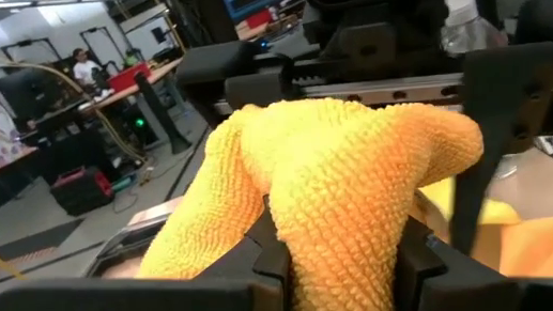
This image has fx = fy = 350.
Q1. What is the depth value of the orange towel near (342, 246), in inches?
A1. 2.9 in

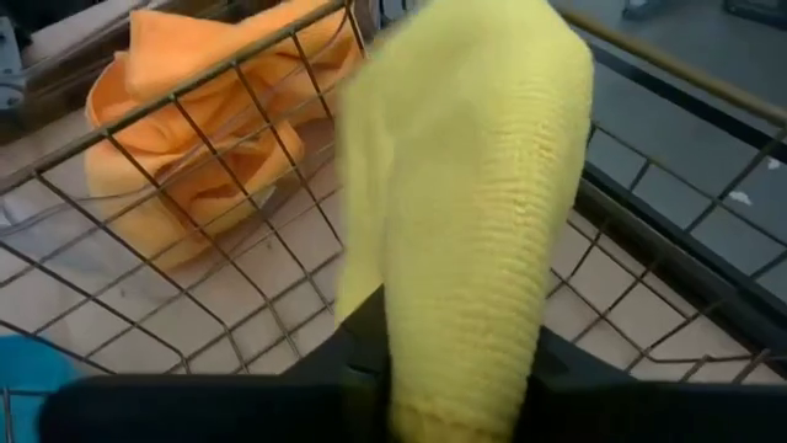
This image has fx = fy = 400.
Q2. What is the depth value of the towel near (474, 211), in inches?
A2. 2.7 in

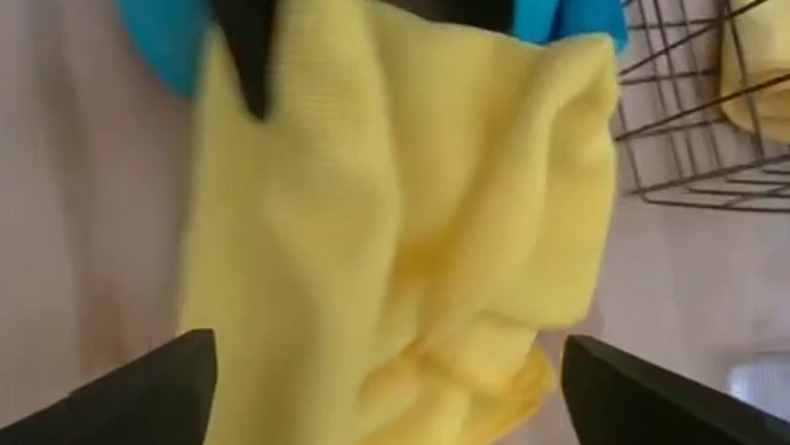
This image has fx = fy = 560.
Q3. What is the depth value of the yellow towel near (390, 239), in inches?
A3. 5.2 in

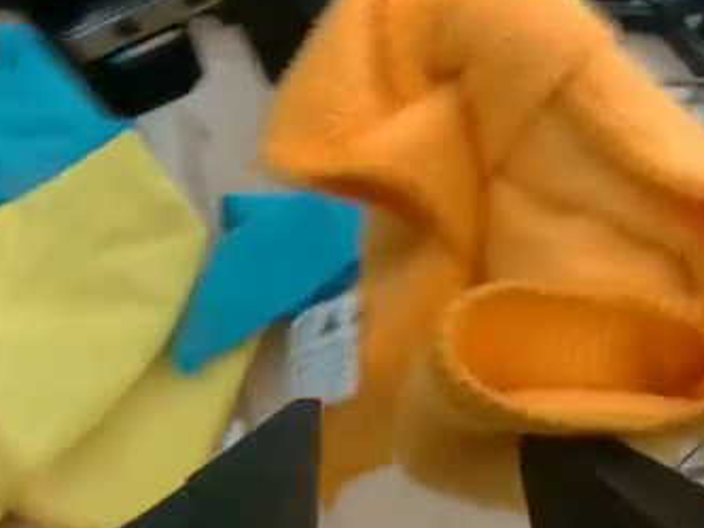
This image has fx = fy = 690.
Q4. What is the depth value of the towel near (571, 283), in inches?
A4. 4.0 in

